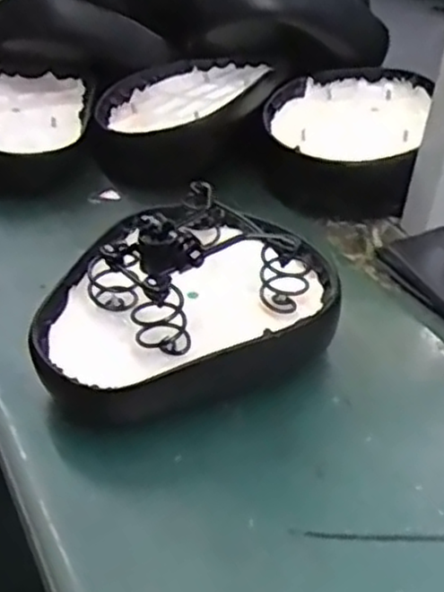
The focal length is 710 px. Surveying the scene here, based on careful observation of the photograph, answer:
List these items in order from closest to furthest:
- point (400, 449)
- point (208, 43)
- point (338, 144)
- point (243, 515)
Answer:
point (243, 515) < point (400, 449) < point (338, 144) < point (208, 43)

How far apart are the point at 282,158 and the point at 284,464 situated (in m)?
0.422

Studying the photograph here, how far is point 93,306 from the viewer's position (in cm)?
61.3

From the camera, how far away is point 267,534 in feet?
1.704

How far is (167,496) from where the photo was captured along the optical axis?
53.6 cm

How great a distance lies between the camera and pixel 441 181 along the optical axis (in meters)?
0.752

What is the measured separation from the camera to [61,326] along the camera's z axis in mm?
597

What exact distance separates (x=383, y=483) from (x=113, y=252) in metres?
0.282

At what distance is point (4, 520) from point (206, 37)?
38.85 inches

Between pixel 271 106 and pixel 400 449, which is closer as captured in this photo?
pixel 400 449

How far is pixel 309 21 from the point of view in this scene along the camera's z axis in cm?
97.1

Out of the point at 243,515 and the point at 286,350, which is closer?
the point at 243,515

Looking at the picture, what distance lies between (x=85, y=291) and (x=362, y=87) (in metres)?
0.537

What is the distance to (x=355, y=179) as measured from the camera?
32.38 inches

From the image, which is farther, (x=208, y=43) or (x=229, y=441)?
(x=208, y=43)

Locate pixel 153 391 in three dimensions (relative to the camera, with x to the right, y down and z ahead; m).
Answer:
(-0.057, 0.080, 0.588)

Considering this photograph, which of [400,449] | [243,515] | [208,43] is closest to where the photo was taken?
[243,515]

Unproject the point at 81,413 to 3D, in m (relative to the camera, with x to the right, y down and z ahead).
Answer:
(-0.116, 0.097, 0.578)

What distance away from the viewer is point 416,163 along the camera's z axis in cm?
76.9

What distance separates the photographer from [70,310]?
1.989ft

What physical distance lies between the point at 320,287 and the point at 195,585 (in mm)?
290

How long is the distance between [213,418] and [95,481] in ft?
0.355

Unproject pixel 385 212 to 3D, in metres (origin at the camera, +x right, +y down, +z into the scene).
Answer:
(0.187, -0.096, 0.829)
